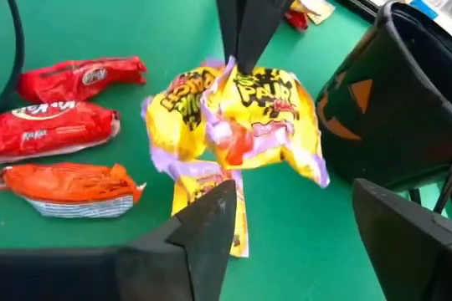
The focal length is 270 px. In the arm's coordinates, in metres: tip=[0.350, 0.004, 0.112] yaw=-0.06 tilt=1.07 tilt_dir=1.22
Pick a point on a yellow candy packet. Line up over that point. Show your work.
Yellow candy packet: at (256, 105)
Going straight down, the gripper lands at: (205, 260)
Gap right in the picture ~ -0.018 m (measured in the arm's xy plane; from this camera angle, the point appears right of the landing spot)
Gap up in the picture ~ 0.042 m
Picture right, in the arm's axes = (cos(yaw), sin(yaw)) = (cos(-0.06), sin(-0.06)) = (0.998, -0.060)
Picture up, in the arm's axes = (-sin(yaw), cos(yaw)) = (0.060, 0.998)
Move = gap right * picture right + gap up * picture up = -0.018 * (0.998, -0.060) + 0.042 * (0.060, 0.998) = (-0.015, 0.043) m
New position = tip + move = (0.350, 0.004) + (-0.015, 0.043) = (0.335, 0.047) m
Distance to move = sqrt((-0.015)**2 + 0.043**2) = 0.046 m
Lined up before moving (within 0.02 m)? 0.046 >= 0.02, so no
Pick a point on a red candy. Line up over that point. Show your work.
Red candy: at (74, 79)
Going straight down, the gripper lands at: (205, 260)
Gap right in the picture ~ -0.118 m
Gap up in the picture ~ 0.103 m
Picture right, in the arm's axes = (cos(yaw), sin(yaw)) = (cos(-0.06), sin(-0.06)) = (0.998, -0.060)
Picture up, in the arm's axes = (-sin(yaw), cos(yaw)) = (0.060, 0.998)
Move = gap right * picture right + gap up * picture up = -0.118 * (0.998, -0.060) + 0.103 * (0.060, 0.998) = (-0.112, 0.110) m
New position = tip + move = (0.350, 0.004) + (-0.112, 0.110) = (0.238, 0.114) m
Distance to move = sqrt((-0.112)**2 + 0.110**2) = 0.157 m
Lined up before moving (within 0.02 m)? 0.157 >= 0.02, so no
